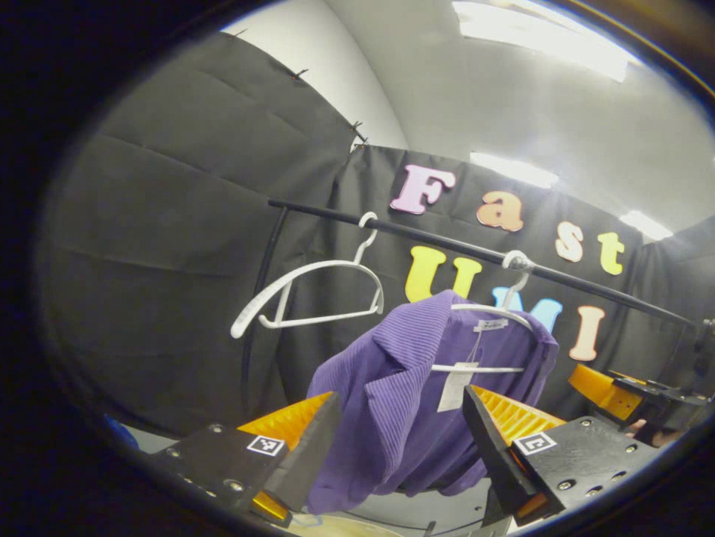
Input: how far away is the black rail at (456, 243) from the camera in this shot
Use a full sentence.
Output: The image puts the black rail at (456, 243) at a depth of 13.0 inches.
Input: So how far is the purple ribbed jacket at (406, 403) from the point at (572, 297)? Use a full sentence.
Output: The direct distance between the purple ribbed jacket at (406, 403) and the point at (572, 297) works out to 44.2 inches.
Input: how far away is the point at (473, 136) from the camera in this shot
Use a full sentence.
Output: The camera is separated from the point at (473, 136) by 90.7 inches.
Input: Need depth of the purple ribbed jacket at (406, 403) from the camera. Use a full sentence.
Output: The purple ribbed jacket at (406, 403) appears at a camera distance of 7.0 inches.
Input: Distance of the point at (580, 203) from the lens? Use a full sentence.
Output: The z-distance from the camera to the point at (580, 203) is 33.4 inches.
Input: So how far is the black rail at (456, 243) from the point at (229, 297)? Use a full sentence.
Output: In the real scene, the black rail at (456, 243) and the point at (229, 297) are separated by 34.9 inches, point to point.
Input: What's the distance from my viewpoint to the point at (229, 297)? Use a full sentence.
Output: Seen from the camera, the point at (229, 297) lies at a depth of 34.3 inches.
